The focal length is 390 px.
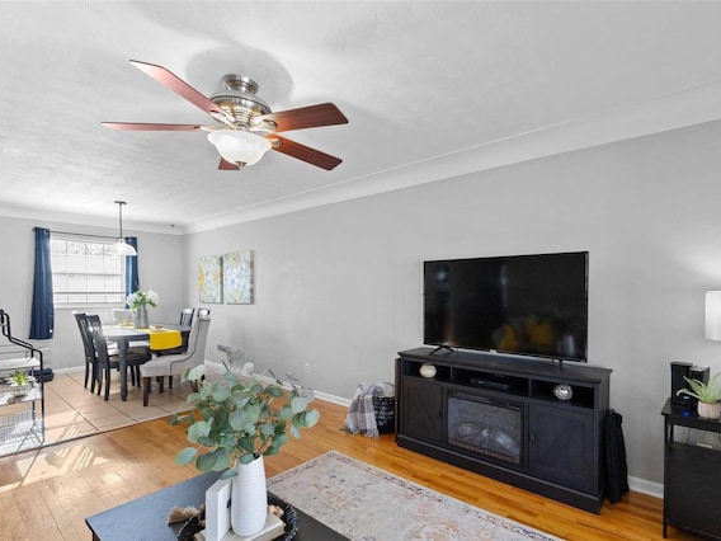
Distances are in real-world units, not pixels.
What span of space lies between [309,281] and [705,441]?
3.96 m

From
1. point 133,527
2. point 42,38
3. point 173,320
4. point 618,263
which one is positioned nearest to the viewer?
point 133,527

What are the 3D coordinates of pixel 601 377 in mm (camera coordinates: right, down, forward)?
(1524, 679, 2396)

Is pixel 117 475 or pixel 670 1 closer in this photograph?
pixel 670 1

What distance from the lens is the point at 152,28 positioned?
178 centimetres

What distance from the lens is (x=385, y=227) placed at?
13.5 ft

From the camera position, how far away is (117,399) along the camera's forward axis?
4.84 m

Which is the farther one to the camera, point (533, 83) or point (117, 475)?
point (117, 475)

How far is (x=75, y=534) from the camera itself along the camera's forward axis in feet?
7.53

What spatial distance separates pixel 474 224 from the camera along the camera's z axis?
3416mm

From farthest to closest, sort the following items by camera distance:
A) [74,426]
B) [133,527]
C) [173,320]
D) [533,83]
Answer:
[173,320] → [74,426] → [533,83] → [133,527]

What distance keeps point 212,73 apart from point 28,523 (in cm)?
284

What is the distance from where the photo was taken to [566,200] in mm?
2896

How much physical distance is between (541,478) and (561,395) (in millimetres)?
576

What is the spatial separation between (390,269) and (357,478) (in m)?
1.98

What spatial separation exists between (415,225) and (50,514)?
11.3 ft

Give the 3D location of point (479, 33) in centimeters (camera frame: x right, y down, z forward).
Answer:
(56, -110, 179)

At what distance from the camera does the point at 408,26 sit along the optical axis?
1.74m

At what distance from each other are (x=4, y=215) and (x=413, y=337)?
19.9 ft

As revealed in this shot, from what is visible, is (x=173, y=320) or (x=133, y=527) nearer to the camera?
(x=133, y=527)

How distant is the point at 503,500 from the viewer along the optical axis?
249cm

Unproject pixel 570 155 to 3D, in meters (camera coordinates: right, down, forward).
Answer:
(1.59, -0.87, 2.88)

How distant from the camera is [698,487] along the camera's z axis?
2002mm
